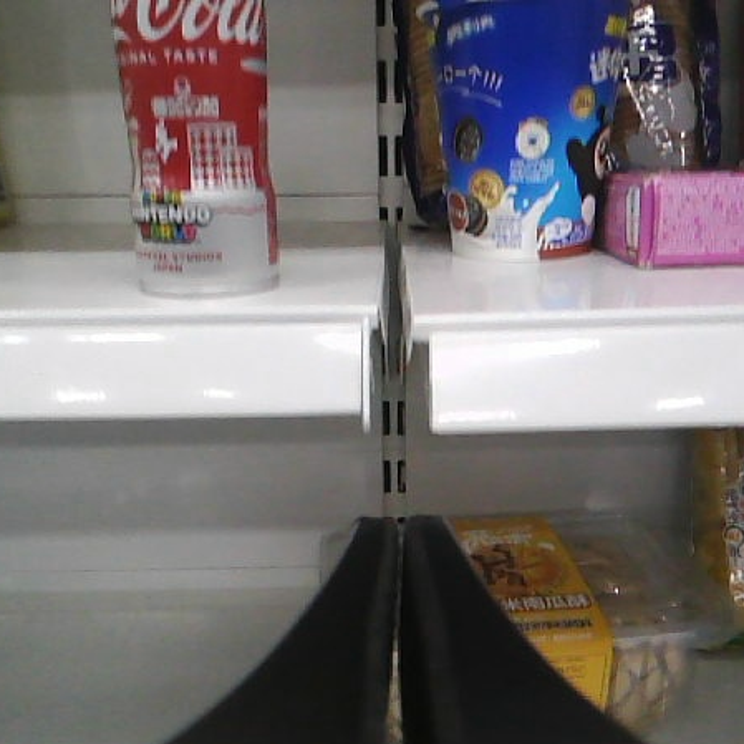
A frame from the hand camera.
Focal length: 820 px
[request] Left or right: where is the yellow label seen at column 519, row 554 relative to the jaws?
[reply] right
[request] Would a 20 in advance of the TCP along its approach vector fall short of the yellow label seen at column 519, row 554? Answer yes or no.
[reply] no
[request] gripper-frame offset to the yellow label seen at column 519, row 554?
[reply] right by 3.2 in / down by 9.1 in / forward by 13.7 in
